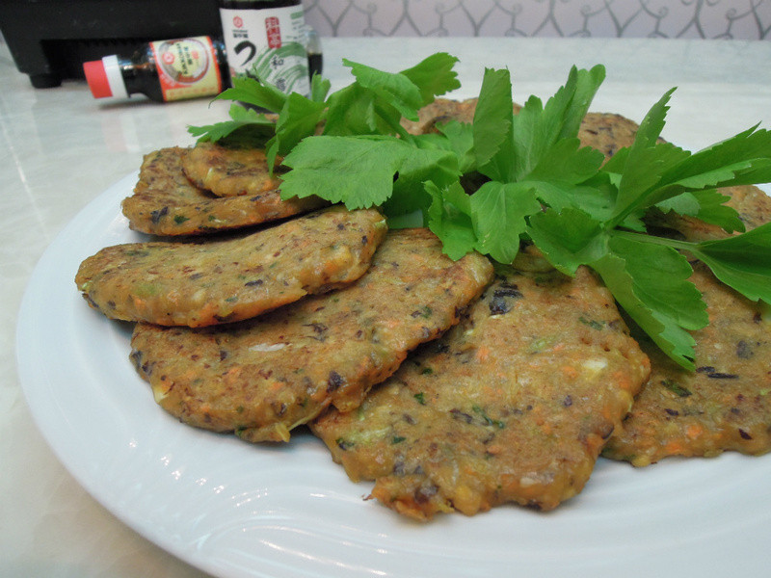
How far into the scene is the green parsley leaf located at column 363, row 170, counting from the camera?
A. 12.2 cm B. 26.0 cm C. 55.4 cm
B.
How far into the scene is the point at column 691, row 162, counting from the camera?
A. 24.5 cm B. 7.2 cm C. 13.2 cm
A.
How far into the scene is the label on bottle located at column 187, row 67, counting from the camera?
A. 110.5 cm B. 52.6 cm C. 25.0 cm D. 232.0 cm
B.
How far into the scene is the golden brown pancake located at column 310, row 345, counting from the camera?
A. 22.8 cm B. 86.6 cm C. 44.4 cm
A.
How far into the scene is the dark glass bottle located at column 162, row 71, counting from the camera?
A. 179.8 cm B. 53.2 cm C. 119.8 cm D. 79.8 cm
B.
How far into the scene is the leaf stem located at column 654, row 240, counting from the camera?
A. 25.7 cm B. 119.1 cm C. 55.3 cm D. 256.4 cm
A.
